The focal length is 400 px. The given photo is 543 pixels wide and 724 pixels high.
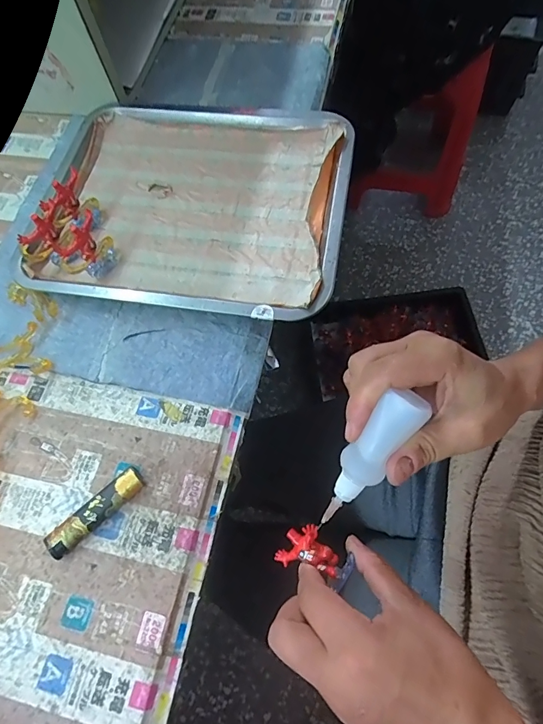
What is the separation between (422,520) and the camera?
0.391 m

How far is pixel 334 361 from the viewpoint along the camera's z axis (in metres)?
1.044

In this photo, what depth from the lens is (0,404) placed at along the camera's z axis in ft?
1.141

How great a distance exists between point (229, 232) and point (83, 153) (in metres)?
0.202

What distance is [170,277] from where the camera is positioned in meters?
0.386

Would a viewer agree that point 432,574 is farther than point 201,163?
No

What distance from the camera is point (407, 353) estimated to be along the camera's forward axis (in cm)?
23.4

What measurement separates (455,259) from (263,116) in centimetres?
91.9

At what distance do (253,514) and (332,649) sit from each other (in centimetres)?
34.2

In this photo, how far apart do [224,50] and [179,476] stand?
0.553m

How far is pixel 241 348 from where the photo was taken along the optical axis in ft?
1.156

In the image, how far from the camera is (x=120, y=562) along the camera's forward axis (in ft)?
0.955

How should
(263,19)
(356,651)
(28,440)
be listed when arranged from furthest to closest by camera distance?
(263,19), (28,440), (356,651)

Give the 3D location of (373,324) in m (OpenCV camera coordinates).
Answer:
(0.271, -0.100, 1.057)

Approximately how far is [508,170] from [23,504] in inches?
60.87

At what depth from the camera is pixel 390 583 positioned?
255 millimetres

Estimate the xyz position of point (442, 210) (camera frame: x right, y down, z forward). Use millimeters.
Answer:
(540, -478, 1260)

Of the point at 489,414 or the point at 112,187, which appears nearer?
the point at 489,414

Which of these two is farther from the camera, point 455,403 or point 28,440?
point 28,440

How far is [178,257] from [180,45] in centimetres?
36.4

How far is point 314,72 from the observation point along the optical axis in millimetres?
496

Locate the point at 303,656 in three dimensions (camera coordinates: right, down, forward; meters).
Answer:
(0.018, 0.166, 0.225)

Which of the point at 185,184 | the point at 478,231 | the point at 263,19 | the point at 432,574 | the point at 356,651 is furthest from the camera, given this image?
the point at 478,231
